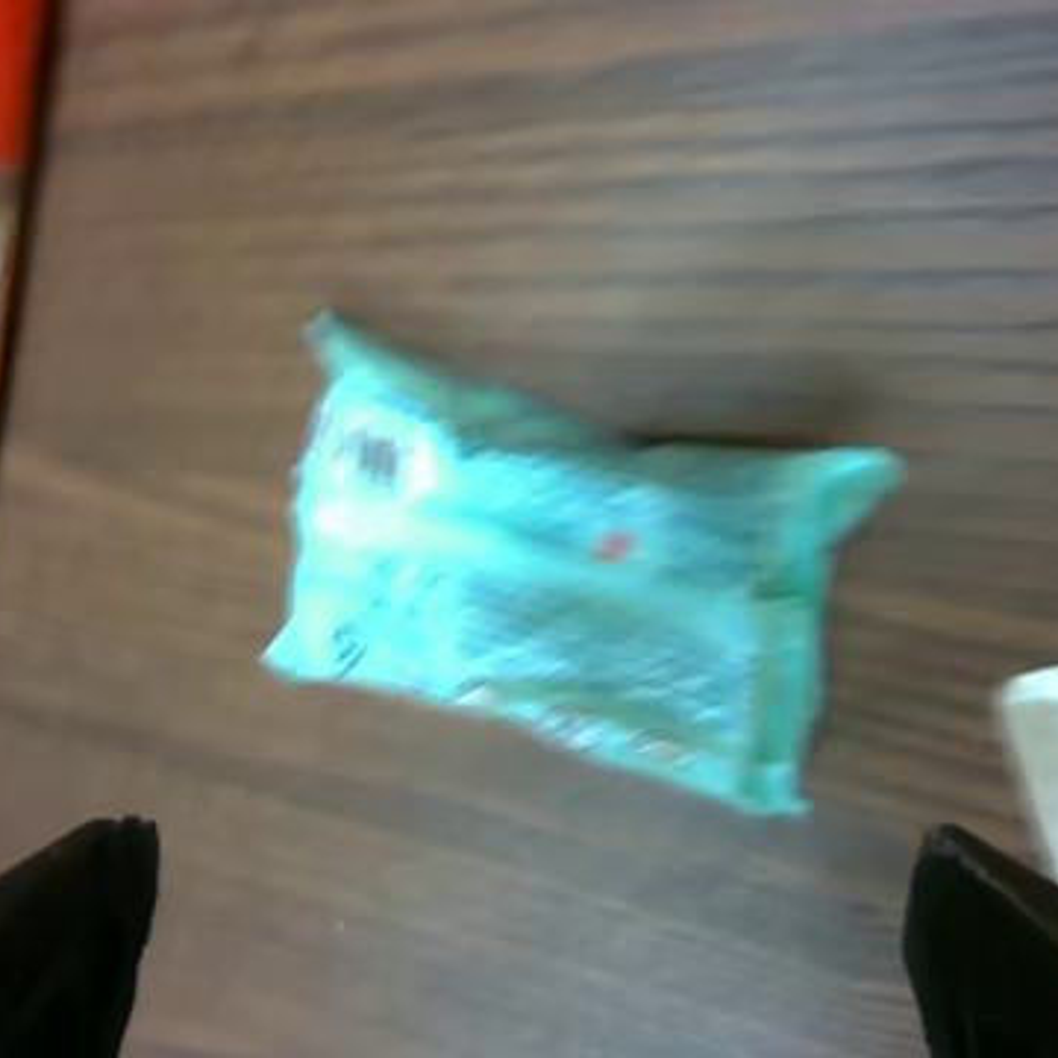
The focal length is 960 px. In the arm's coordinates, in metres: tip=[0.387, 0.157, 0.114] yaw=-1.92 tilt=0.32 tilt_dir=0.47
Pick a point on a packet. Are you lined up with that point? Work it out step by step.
Packet: at (562, 583)
Spot straight below the gripper: (640, 603)
Offset right in the image ≈ -0.016 m
Offset up in the image ≈ 0.003 m
Image right, in the arm's axes = (cos(yaw), sin(yaw)) = (cos(-1.92), sin(-1.92)) = (-0.342, -0.940)
Image up, in the arm's axes = (-sin(yaw), cos(yaw)) = (0.940, -0.342)
Move = offset right × image right + offset up × image up = -0.016 × (-0.342, -0.940) + 0.003 × (0.940, -0.342) = (0.008, 0.014) m
Target = tip + move = (0.387, 0.157) + (0.008, 0.014) = (0.395, 0.171) m
Distance to move = √(0.008² + 0.014²) = 0.016 m
Lined up (within 0.02 m)? 0.016 < 0.02, so yes
